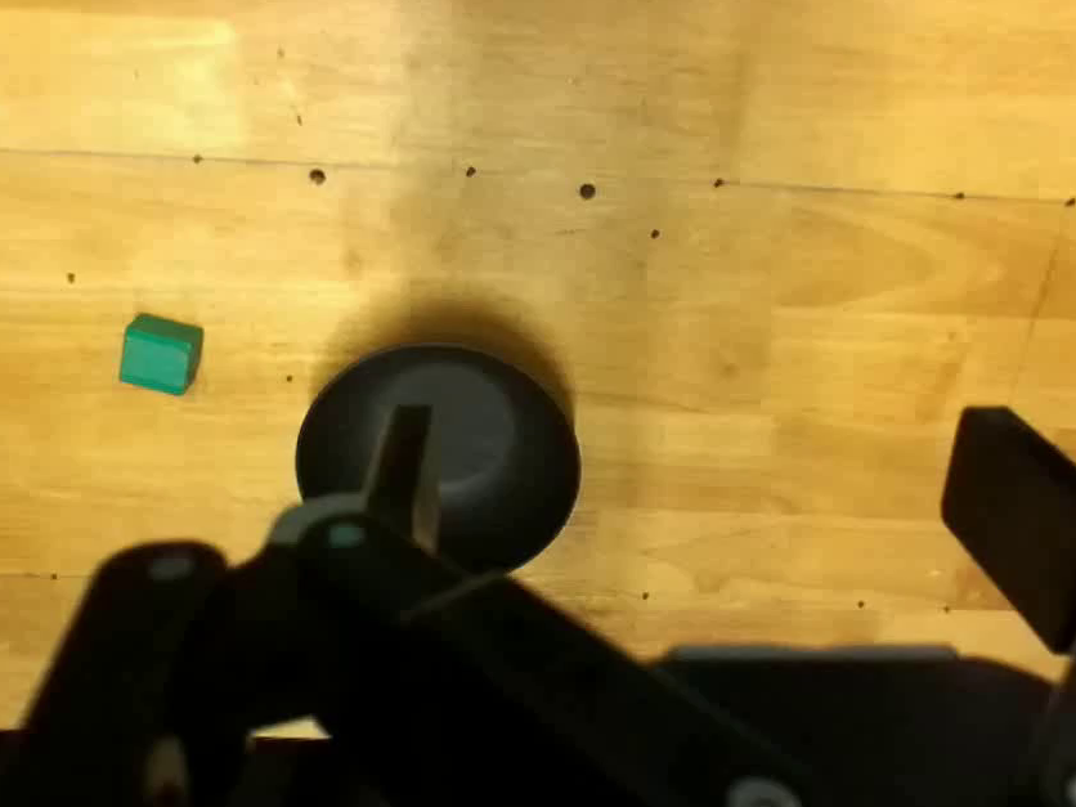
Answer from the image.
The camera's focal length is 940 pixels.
Report the depth value at the cube. (Unit: millimeters) Digits only.
Answer: 474
Can you estimate how wide the cube actually is? (Unit: millimeters) Digits only.
Answer: 38
please estimate depth for the bowl
(Unit: millimeters) Digits only.
Answer: 509
